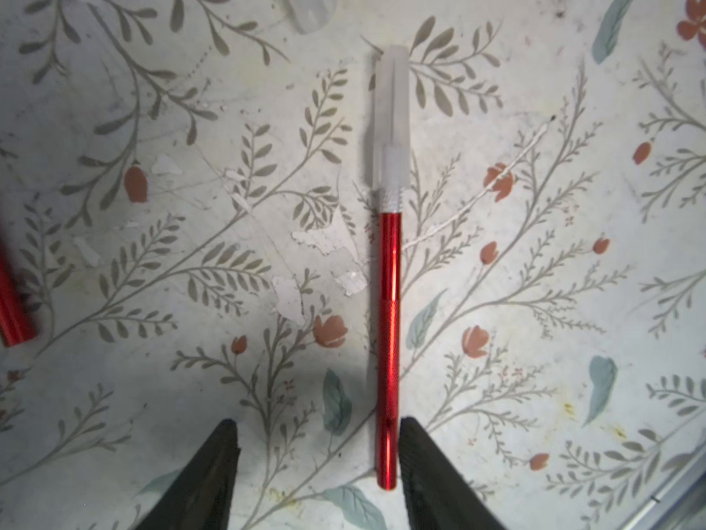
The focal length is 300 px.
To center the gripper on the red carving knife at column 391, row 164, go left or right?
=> Right.
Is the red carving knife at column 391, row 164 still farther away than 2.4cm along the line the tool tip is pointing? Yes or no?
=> Yes.
